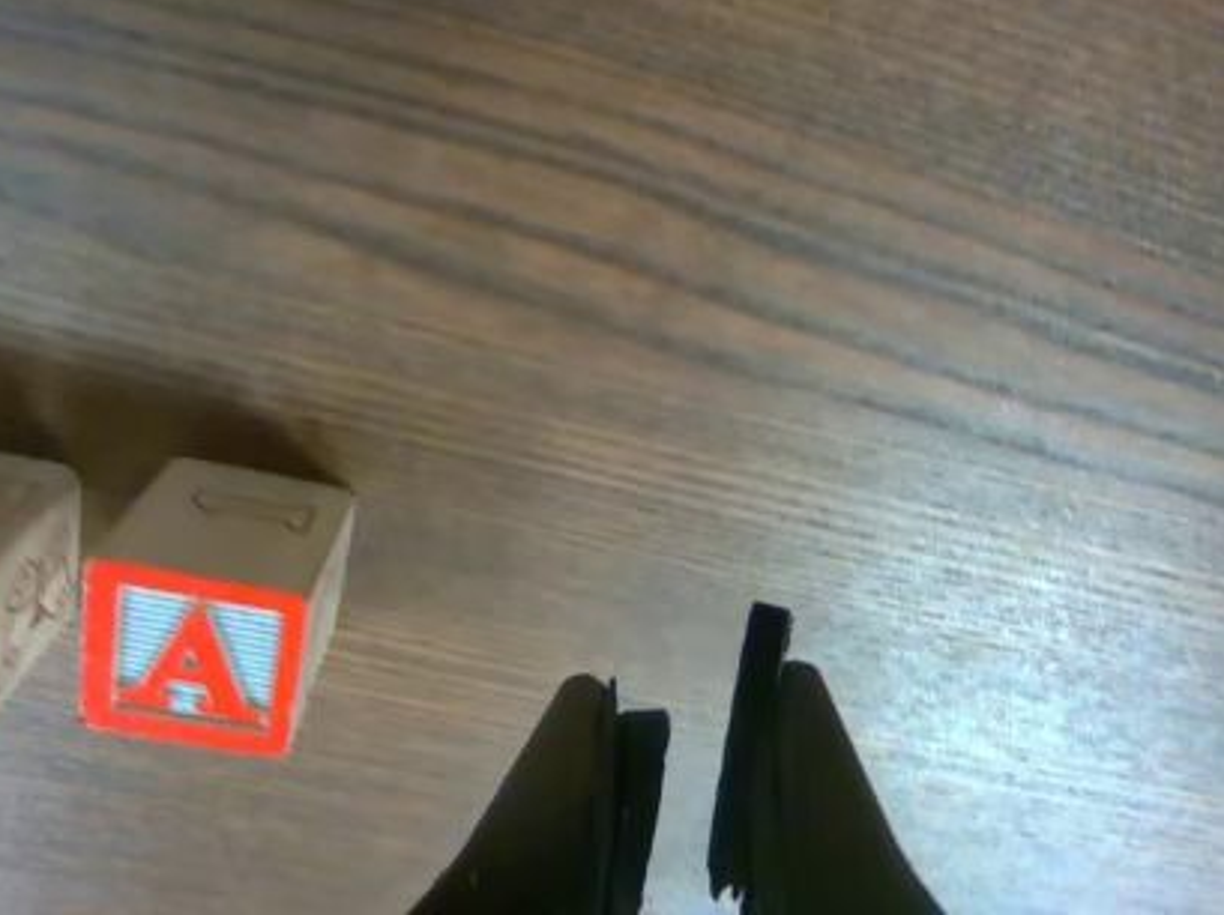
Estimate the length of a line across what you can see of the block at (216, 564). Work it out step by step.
Real span ≈ 4.2 cm
Edge pixels: (183, 743), (235, 466)
Span in the image = √((235 − 183)² + (743 − 466)²) = 282 px
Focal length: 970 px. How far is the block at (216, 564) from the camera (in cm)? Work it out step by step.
Distance from the camera = focal length × real span ÷ span in the image = 970 × 4.2 ÷ 282 = 14.4 cm
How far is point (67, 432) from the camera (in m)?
0.15
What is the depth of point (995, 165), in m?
0.14
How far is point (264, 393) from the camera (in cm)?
15.3
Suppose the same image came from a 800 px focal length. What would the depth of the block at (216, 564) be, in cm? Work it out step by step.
Distance from the camera = focal length × real span ÷ span in the image = 800 × 4.2 ÷ 282 = 11.9 cm
